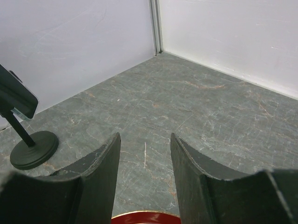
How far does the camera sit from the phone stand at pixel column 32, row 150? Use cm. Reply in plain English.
The range from the camera to the phone stand at pixel column 32, row 150 is 43.7cm.
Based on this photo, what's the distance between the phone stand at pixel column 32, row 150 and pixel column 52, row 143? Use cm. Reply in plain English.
The straight-line distance between the phone stand at pixel column 32, row 150 and pixel column 52, row 143 is 4.6cm.
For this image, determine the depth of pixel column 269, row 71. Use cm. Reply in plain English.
Pixel column 269, row 71 appears at a camera distance of 51.3cm.
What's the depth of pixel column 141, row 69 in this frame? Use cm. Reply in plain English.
The z-distance from the camera to pixel column 141, row 69 is 70.8cm.
